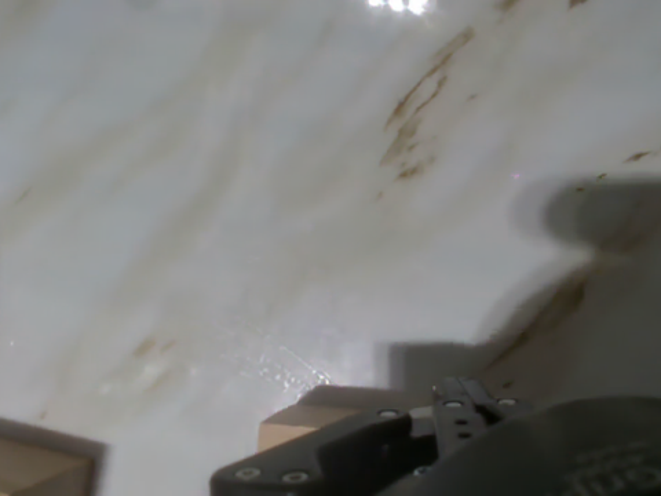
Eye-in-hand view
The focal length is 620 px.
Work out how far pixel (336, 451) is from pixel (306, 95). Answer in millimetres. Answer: About 199 mm apart.
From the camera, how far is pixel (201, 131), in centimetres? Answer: Depth: 29.1 cm.
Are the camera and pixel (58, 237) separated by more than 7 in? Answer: yes
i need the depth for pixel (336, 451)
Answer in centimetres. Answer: About 12.0 cm.
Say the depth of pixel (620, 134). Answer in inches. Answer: About 10.4 in.
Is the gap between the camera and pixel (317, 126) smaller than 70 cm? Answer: yes
